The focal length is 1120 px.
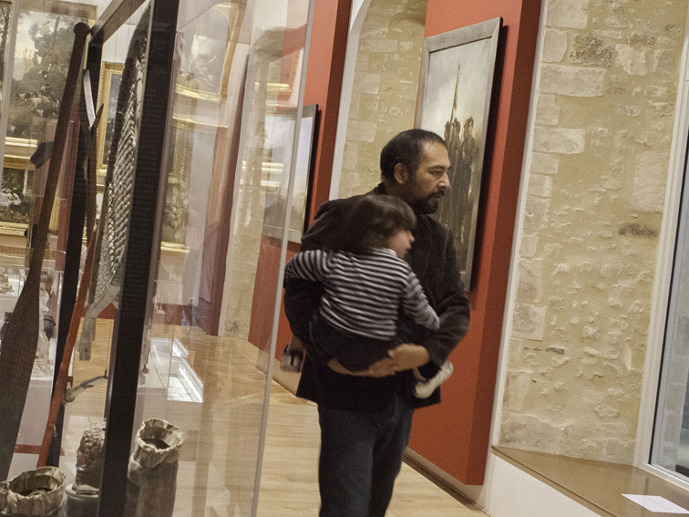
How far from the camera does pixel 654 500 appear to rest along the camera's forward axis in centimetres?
626

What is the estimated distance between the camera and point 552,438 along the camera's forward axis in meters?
7.09

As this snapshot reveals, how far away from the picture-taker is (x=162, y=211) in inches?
79.4

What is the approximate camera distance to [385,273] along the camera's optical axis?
3577 mm

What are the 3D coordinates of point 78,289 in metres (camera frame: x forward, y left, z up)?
(2.17, 0.52, -0.06)

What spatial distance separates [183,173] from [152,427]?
1.63 ft

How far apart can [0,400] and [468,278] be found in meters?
5.38

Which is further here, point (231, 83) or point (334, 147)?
point (334, 147)

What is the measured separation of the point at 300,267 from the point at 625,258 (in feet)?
13.2

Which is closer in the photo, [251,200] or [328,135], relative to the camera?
[251,200]

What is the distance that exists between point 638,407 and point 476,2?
291 cm

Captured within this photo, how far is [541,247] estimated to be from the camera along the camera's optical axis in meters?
6.95

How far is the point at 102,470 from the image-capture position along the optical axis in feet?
6.79

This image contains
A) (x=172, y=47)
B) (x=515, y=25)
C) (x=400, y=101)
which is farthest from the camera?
(x=400, y=101)

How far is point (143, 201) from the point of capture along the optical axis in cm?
200

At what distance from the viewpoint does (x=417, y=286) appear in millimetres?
3620

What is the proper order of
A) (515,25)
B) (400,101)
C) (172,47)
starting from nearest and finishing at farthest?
(172,47) → (515,25) → (400,101)

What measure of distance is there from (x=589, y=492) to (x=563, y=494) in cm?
13

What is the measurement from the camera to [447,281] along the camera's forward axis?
3970 millimetres

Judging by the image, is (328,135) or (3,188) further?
(328,135)

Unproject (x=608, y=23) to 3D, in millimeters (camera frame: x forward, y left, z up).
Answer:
(6977, -1615, 1447)

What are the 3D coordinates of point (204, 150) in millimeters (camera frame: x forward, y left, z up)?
(2065, 262, 200)

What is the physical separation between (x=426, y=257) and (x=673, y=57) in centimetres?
391
